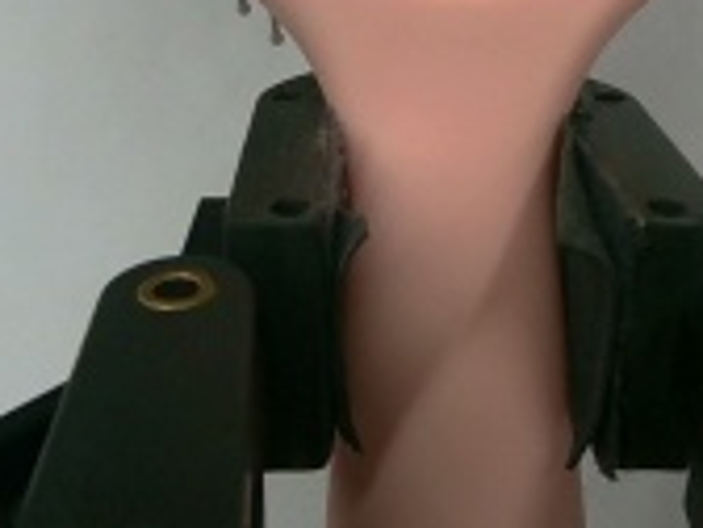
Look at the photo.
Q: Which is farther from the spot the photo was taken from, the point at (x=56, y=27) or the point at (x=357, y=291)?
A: the point at (x=56, y=27)
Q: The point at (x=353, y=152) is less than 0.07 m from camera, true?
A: no
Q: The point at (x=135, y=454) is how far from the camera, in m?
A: 0.060 m
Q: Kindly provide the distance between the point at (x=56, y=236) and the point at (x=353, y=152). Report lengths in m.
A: 0.091 m
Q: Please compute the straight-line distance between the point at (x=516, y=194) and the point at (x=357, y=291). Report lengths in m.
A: 0.019 m
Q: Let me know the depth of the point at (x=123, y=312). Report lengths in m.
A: 0.075 m
